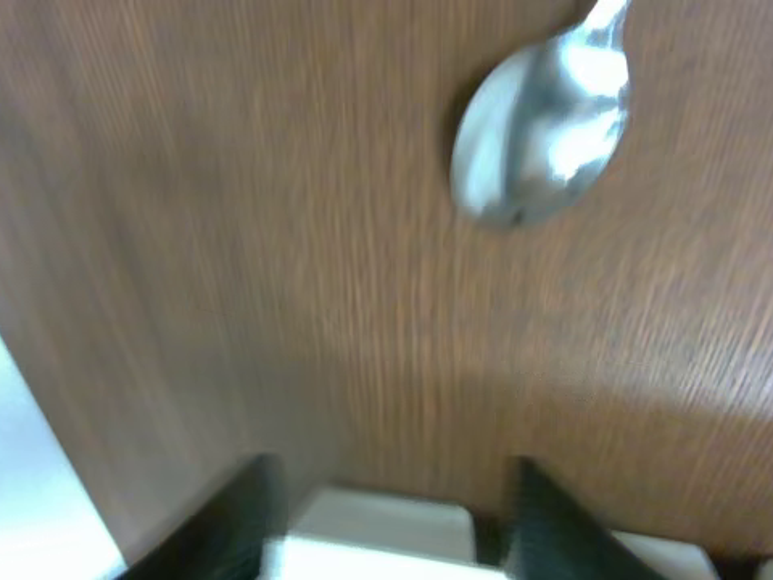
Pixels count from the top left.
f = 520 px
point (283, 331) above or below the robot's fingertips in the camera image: Above.
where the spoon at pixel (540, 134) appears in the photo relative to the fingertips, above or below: Above.
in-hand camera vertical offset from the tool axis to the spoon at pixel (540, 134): Up 48 millimeters.
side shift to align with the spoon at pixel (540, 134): Right 45 millimeters.
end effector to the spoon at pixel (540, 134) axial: 89 millimeters.
